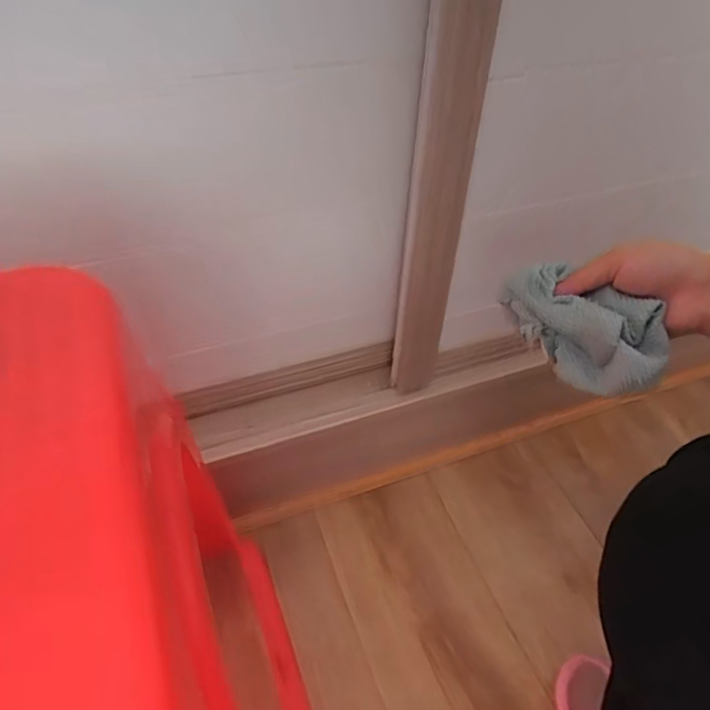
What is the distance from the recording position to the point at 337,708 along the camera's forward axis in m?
0.584

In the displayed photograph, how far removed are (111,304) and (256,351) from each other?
32.5 cm

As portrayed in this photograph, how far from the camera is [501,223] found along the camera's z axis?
580mm

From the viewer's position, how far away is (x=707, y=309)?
1.255ft

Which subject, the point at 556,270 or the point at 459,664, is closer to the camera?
the point at 556,270

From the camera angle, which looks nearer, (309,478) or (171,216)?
(171,216)

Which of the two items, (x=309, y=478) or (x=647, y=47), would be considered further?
(x=309, y=478)

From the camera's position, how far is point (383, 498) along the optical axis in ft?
2.435

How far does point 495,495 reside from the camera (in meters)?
0.778

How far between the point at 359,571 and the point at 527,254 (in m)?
0.422

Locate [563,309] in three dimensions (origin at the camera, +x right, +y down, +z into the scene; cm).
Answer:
(15.7, -3.5, 42.3)

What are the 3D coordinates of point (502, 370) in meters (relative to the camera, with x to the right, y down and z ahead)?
(0.190, 0.020, 0.721)

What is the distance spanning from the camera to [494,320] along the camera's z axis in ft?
2.224

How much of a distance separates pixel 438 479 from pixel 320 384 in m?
0.230

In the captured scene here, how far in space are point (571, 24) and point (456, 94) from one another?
0.124 metres

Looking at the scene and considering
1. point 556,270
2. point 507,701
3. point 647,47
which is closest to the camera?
point 556,270

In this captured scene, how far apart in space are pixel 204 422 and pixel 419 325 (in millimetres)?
266

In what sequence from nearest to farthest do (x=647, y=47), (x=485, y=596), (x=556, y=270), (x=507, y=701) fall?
(x=556, y=270)
(x=647, y=47)
(x=507, y=701)
(x=485, y=596)

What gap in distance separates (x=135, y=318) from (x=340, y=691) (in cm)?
44.2

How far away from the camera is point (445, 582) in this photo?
2.241 ft

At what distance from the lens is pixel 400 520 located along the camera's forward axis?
2.368ft

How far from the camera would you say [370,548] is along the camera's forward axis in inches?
27.36

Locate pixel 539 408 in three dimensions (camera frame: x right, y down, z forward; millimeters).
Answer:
(273, 79, 827)
